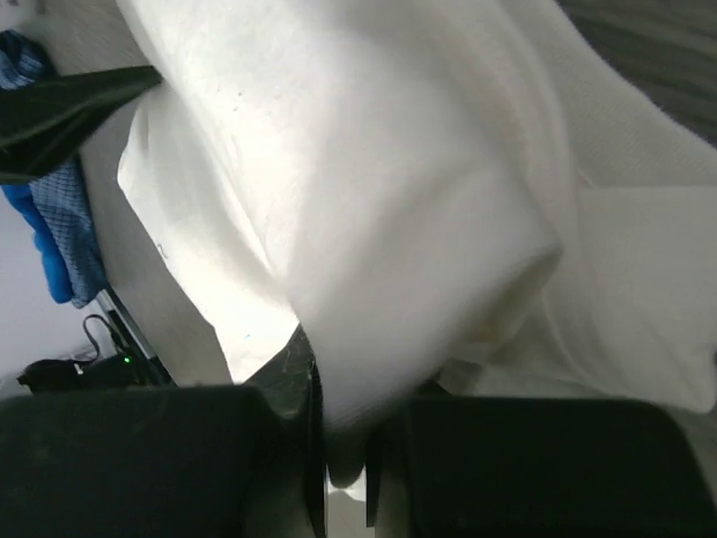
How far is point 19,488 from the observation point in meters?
0.03

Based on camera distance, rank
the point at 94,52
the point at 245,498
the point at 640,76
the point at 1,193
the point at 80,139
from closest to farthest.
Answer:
the point at 245,498 → the point at 640,76 → the point at 80,139 → the point at 94,52 → the point at 1,193

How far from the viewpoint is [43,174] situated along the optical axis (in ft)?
0.71

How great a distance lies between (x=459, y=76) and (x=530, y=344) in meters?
0.07

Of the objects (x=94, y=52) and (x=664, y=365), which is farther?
(x=94, y=52)

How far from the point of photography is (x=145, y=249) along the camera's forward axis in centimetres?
41.3

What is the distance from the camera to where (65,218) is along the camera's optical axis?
21.27 inches

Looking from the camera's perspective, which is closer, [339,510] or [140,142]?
[140,142]

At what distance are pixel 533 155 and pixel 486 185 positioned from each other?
0.01 meters

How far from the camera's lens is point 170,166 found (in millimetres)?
218

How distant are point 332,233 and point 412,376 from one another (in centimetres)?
4.3

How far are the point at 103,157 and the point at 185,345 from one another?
0.624ft

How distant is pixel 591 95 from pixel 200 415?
9.8 cm

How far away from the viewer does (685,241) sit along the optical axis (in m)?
0.09

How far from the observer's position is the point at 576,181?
0.10m

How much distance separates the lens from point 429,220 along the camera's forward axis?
0.339 feet

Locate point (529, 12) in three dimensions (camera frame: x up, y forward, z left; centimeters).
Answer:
(5.7, 9.9, -3.8)

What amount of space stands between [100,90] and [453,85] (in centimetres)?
16.3

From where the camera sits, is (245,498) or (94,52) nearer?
(245,498)

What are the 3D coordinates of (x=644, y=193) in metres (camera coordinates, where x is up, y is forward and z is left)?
(0.015, 0.092, -0.059)

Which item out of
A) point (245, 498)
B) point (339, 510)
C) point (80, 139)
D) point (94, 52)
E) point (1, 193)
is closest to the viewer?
point (245, 498)

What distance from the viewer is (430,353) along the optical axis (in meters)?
0.09

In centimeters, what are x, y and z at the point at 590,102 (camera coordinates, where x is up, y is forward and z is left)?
(3.5, 9.5, -4.9)
